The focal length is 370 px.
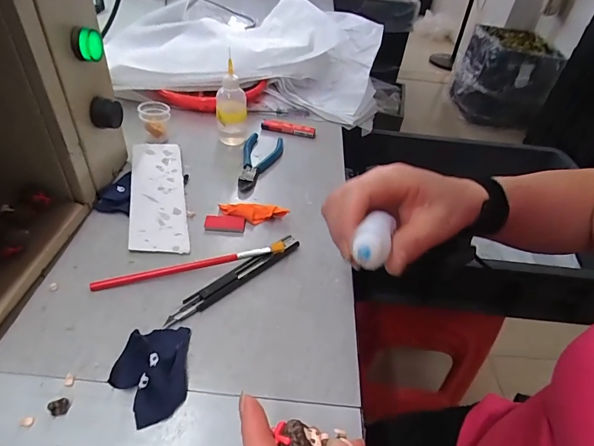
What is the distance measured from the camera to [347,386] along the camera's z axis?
0.901 feet

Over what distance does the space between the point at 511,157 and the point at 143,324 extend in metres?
0.899

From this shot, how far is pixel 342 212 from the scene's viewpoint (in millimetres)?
247

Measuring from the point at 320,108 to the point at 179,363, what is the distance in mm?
459

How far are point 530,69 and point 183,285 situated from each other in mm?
2768

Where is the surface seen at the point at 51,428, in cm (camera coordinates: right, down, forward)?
(-15.4, 12.9, 23.5)

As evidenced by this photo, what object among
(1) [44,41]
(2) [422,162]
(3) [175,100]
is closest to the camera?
(1) [44,41]

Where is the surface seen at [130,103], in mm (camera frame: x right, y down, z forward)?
(-252, -180, 566)

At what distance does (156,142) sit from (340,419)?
0.398 m

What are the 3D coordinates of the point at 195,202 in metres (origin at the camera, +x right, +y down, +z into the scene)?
(-0.113, -0.023, 0.418)

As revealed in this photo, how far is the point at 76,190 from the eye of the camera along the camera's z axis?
0.369m

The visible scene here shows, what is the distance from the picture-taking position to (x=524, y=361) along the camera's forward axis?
1.163m

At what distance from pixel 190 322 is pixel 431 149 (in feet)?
2.421

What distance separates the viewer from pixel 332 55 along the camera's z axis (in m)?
0.688

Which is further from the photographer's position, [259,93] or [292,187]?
[259,93]

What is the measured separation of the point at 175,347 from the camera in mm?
275

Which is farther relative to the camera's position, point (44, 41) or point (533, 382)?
point (533, 382)

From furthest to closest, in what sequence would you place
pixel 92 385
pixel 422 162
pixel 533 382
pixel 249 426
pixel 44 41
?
pixel 533 382 > pixel 422 162 > pixel 44 41 > pixel 92 385 > pixel 249 426

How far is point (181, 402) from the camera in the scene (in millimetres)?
255

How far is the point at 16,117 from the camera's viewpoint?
321 millimetres

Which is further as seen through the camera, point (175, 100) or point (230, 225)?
point (175, 100)

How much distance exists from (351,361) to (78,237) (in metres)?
0.276

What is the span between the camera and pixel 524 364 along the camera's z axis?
1167mm
